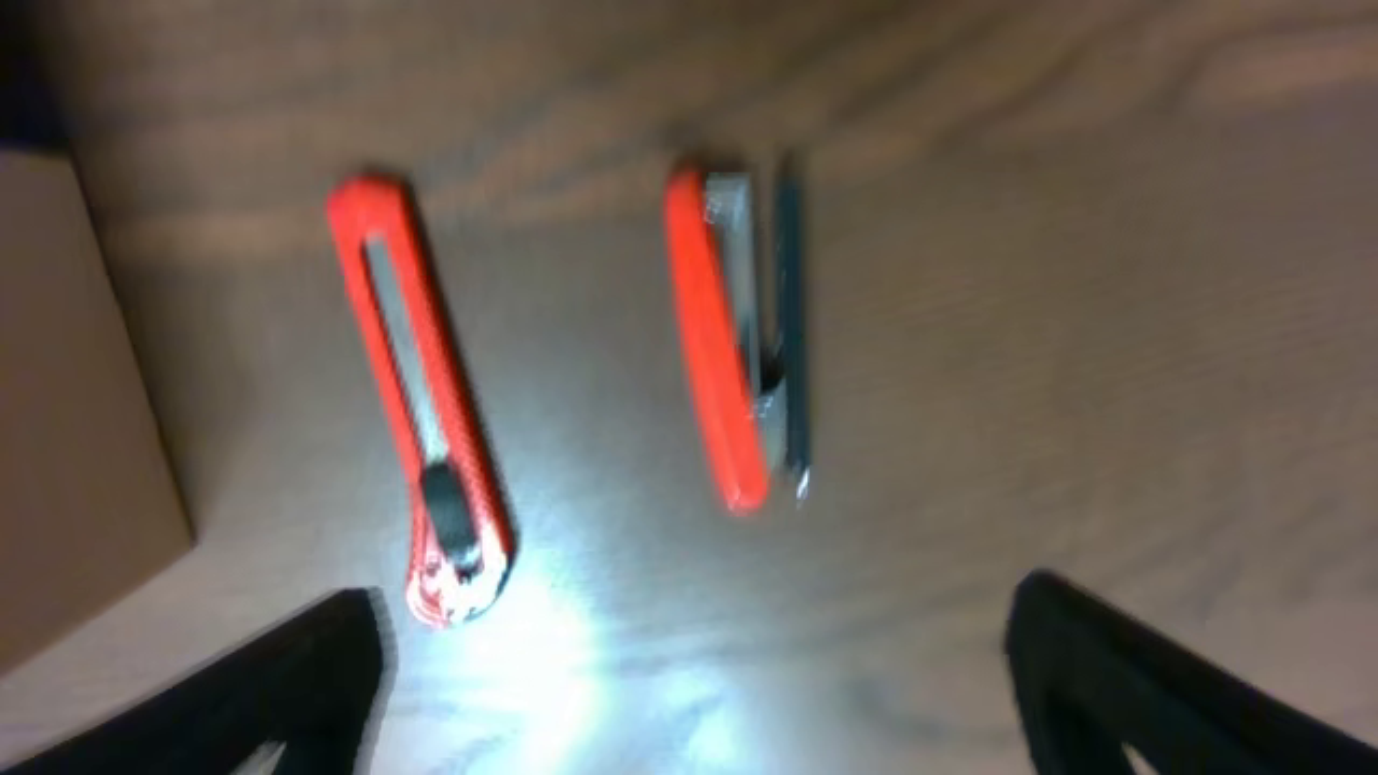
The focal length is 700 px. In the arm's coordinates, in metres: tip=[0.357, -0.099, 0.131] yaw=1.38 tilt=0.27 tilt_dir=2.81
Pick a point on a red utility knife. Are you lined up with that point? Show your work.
Red utility knife: at (461, 530)
Where the gripper would land: (668, 421)
Gap right in the image ≈ -0.069 m
Gap up in the image ≈ -0.036 m
Image right, in the arm's axes = (cos(yaw), sin(yaw)) = (cos(1.38), sin(1.38)) = (0.190, 0.982)
Image up, in the arm's axes = (-sin(yaw), cos(yaw)) = (-0.982, 0.190)
Move = gap right · image right + gap up · image up = -0.069 · (0.190, 0.982) + (-0.036) · (-0.982, 0.190) = (0.022, -0.075) m
Target = tip + move = (0.357, -0.099) + (0.022, -0.075) = (0.379, -0.174) m
Length of the move = √(0.022² + (-0.075)²) = 0.078 m
Lined up (within 0.02 m)? 0.078 ≥ 0.02, so no
